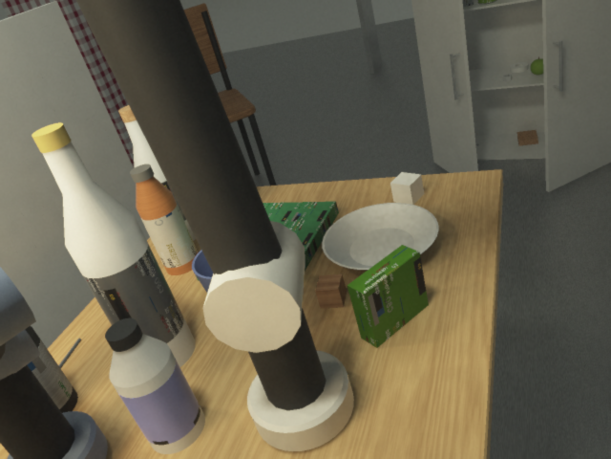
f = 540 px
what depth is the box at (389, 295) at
About 22.5 inches
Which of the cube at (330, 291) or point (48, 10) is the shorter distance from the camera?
The cube at (330, 291)
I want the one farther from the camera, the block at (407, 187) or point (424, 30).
Point (424, 30)
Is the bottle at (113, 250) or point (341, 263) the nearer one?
The bottle at (113, 250)
